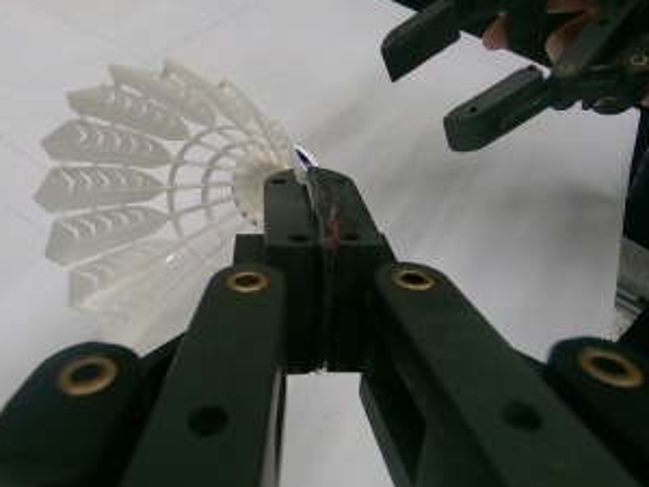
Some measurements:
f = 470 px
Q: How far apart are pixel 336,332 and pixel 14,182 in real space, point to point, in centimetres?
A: Approximately 22.1 cm.
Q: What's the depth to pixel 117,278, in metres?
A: Approximately 0.161 m.
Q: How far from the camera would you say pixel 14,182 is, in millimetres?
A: Approximately 230 mm.
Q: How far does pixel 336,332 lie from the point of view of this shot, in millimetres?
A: Approximately 91 mm.
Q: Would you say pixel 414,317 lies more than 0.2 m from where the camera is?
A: No.
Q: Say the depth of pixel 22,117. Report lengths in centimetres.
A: Approximately 26.0 cm.
